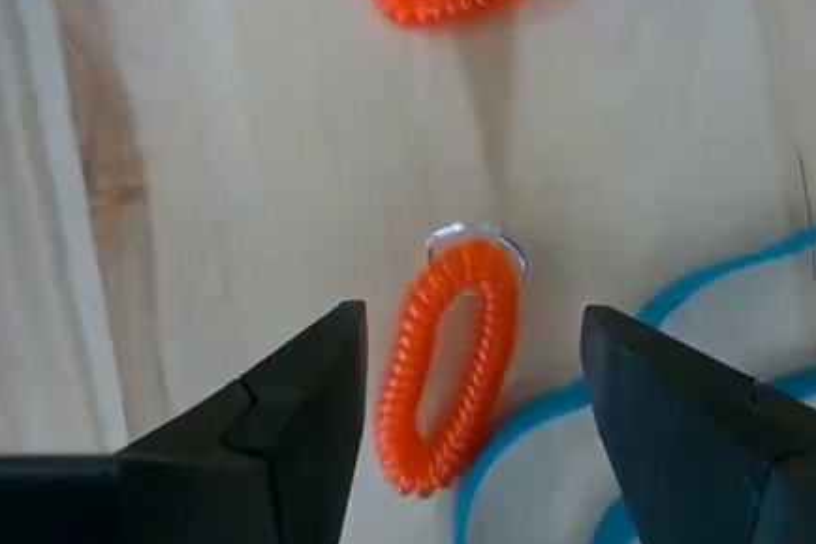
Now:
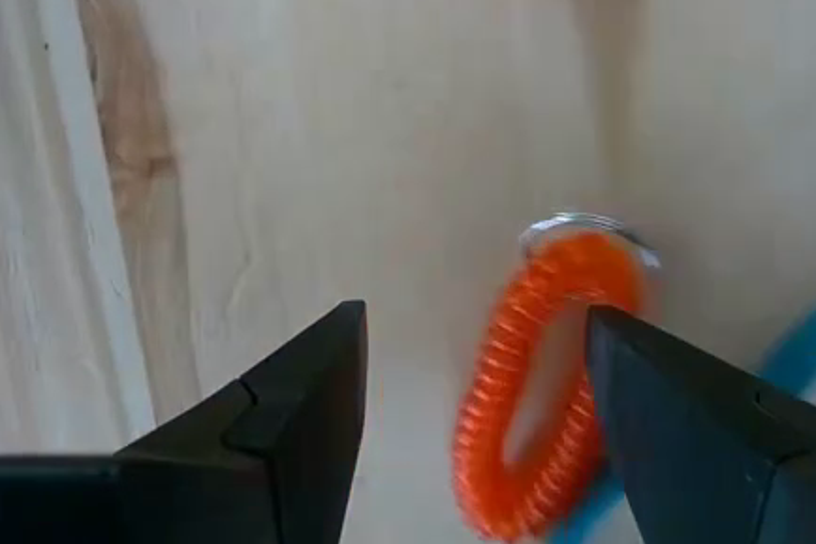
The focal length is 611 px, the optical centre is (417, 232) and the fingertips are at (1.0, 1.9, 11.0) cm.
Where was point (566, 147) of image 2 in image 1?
[458, 173]
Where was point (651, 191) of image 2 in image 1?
[523, 205]
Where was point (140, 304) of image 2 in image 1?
[112, 313]
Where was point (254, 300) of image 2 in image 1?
[212, 305]
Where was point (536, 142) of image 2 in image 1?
[434, 169]
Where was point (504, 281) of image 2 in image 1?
[413, 278]
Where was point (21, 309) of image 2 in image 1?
[6, 319]
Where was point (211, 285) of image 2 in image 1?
[175, 294]
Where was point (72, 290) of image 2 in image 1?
[52, 303]
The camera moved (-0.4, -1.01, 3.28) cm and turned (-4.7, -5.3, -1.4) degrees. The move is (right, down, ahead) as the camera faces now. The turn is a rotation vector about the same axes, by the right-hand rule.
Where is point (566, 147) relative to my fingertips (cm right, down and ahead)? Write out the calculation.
Match in image 1: (458, 173)
Lens distortion: small
With the camera's turn undone = (458, 173) rotated by (4.7, 5.3, 1.4) degrees = (518, 123)
Parallax in x = 518 - 566 = -48 px
Pixels from centre = 518 - 417 = 101 px
Depth = (focal length * move right - pixels from centre * move ahead) / parallax = (611 * (-0.4) - 101 * 3.28) / (-48) = (-244.4 - 331.28) / (-48) = -575.68 / (-48) = 12.0 cm
Right of the camera = (x - centre x) * depth / focal length = (566 - 417) * 12.0 / 611 = 2.9 cm
Down from the camera = (y - centre y) * depth / focal length = (147 - 232) * 12.0 / 611 = -1.7 cm
Offset = (right, down, depth) - fingertips = (2.9, -1.7, 12.0) - (1.0, 1.9, 11.0) = (1.9, -3.6, 1.0) cm
Between the fingers? no
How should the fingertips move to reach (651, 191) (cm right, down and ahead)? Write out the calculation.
Match in image 1: (523, 205)
Lens distortion: small
With the camera's turn undone = (523, 205) rotated by (4.7, 5.3, 1.4) degrees = (585, 157)
Parallax in x = 585 - 651 = -66 px
Pixels from centre = 585 - 417 = 168 px
Depth = (focal length * move right - pixels from centre * move ahead) / parallax = (611 * (-0.4) - 168 * 3.28) / (-66) = (-244.4 - 551.04) / (-66) = -795.44 / (-66) = 12.1 cm
Right of the camera = (x - centre x) * depth / focal length = (651 - 417) * 12.1 / 611 = 4.6 cm
Down from the camera = (y - centre y) * depth / focal length = (191 - 232) * 12.1 / 611 = -0.8 cm
Offset = (right, down, depth) - fingertips = (4.6, -0.8, 12.1) - (1.0, 1.9, 11.0) = (3.6, -2.7, 1.1) cm
Between the fingers? no
